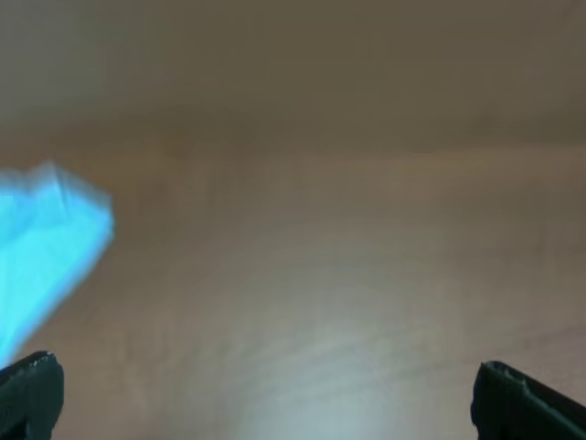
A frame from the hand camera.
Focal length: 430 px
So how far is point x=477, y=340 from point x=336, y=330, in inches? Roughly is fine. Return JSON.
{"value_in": 6}
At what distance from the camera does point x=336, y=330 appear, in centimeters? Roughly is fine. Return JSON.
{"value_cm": 45}
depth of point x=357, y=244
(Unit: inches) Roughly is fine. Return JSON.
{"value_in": 20}
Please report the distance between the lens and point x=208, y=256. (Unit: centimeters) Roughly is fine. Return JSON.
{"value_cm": 48}
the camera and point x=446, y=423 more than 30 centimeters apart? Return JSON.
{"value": true}
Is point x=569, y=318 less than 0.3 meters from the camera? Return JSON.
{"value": false}
